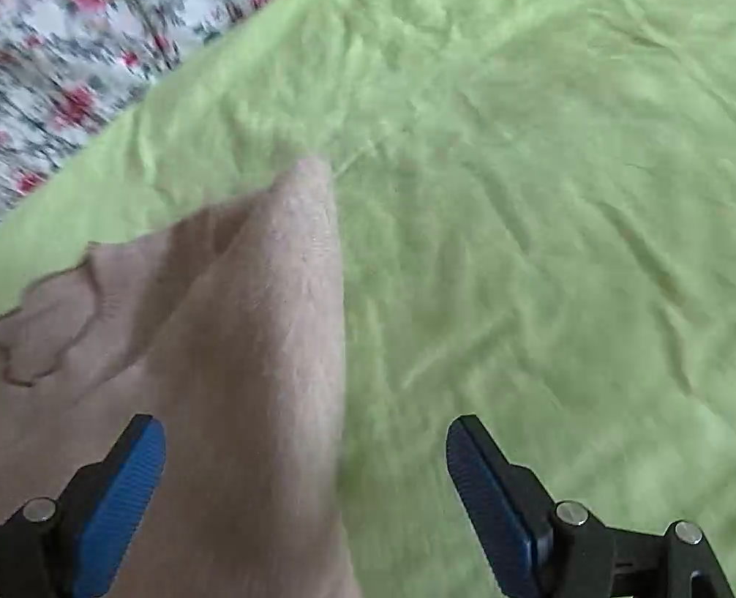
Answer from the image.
### Depth-wise, which is further back, point (141, 280) or point (417, 436)?
Point (141, 280)

### Between point (652, 427) and point (507, 392), which is further from where the shot was taken?
Point (507, 392)

### How far is point (356, 66) from me, looking through this camera?
0.246 meters

### Of the two, point (36, 103) and point (629, 339), which one is farther back?
Point (36, 103)

